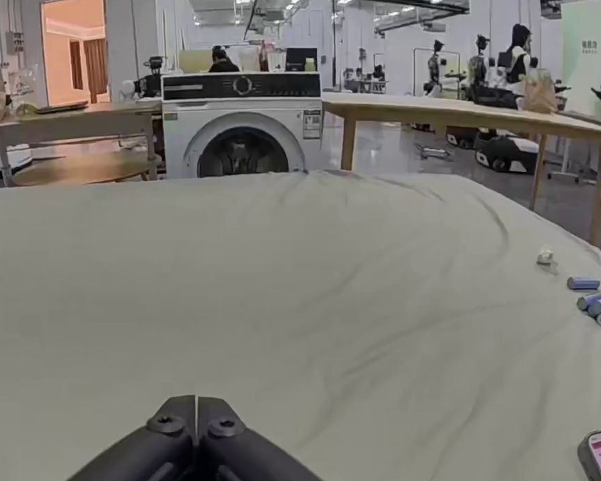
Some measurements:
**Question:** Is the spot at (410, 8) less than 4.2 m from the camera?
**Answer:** no

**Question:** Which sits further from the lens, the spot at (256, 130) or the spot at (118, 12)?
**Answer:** spot at (118, 12)

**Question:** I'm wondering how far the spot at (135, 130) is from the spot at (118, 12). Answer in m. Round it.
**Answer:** 5.1

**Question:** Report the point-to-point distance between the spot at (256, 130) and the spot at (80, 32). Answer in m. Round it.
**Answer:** 6.3

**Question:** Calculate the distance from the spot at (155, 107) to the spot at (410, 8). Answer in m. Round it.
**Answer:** 7.7

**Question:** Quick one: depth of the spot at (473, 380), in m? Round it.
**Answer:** 0.4

